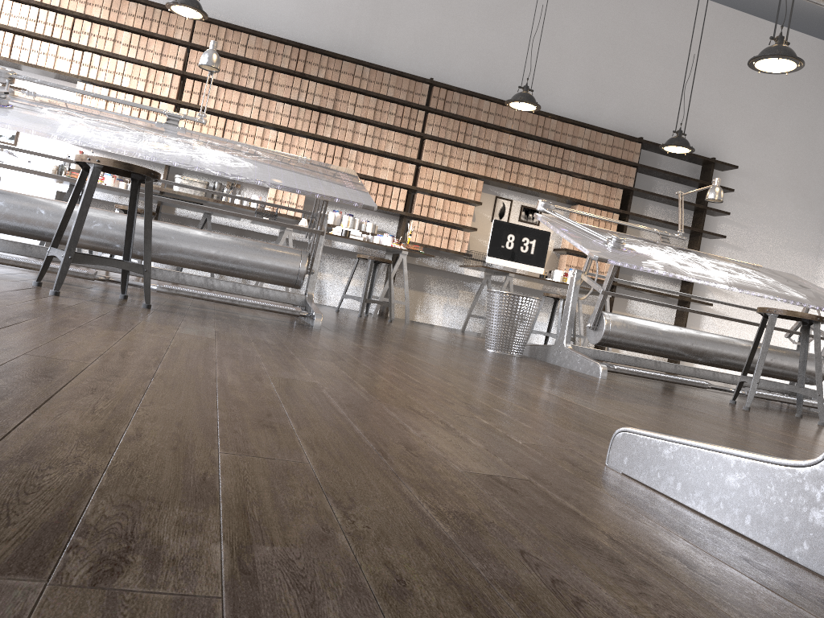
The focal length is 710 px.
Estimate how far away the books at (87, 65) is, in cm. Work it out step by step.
Opposite edges: (88, 52), (83, 76)
Physical span ≈ 22.8 cm
Apparent span = √((88 − 83)² + (76 − 52)²) = 25 px
Depth = focal length × physical span / apparent span = 710 × 22.8 / 25 = 647.5 cm
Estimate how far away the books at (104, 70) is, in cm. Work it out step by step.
Opposite edges: (106, 57), (103, 81)
Physical span ≈ 21.6 cm
Apparent span = √((106 − 103)² + (81 − 57)²) = 24 px
Depth = focal length × physical span / apparent span = 710 × 21.6 / 24 = 639.0 cm
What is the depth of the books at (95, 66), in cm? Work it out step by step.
Opposite edges: (96, 54), (91, 78)
Physical span ≈ 22.3 cm
Apparent span = √((96 − 91)² + (78 − 54)²) = 25 px
Depth = focal length × physical span / apparent span = 710 × 22.3 / 25 = 633.3 cm
